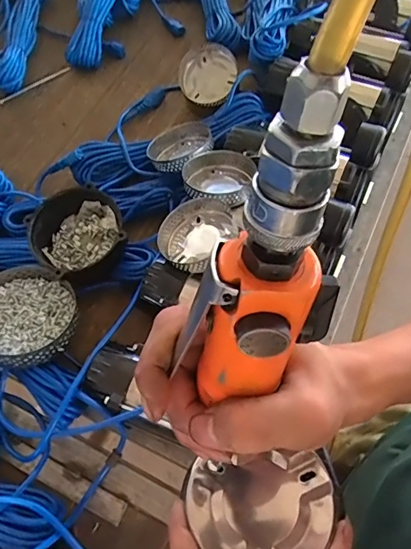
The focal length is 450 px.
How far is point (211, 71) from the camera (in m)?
0.808
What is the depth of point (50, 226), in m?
0.600
